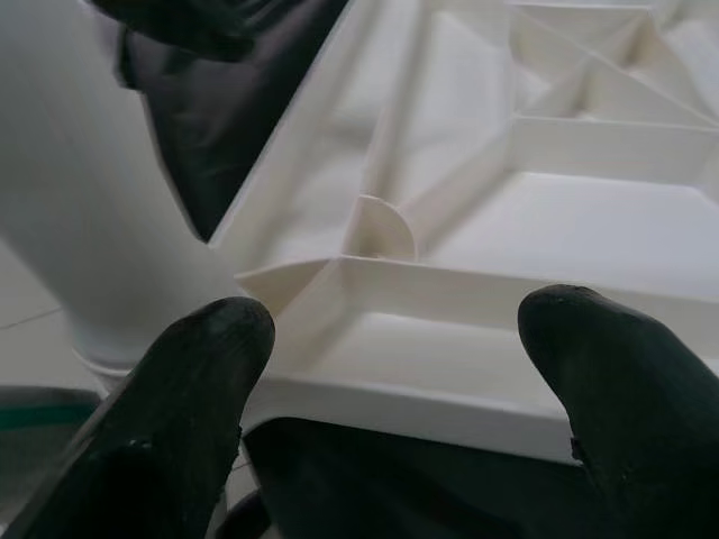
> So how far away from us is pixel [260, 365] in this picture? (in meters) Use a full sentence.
Along the camera's viewing axis, pixel [260, 365] is 0.090 meters out.
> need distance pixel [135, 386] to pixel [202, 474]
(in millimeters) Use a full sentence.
Pixel [202, 474] lies at a distance from pixel [135, 386] of about 16 millimeters.
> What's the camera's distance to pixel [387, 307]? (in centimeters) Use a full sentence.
Pixel [387, 307] sits 16.4 centimeters from the camera.
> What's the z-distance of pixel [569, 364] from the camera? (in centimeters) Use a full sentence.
Looking through the camera, pixel [569, 364] is about 8.1 centimeters away.
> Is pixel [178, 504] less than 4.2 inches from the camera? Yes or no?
yes
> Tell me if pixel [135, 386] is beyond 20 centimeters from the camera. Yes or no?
no
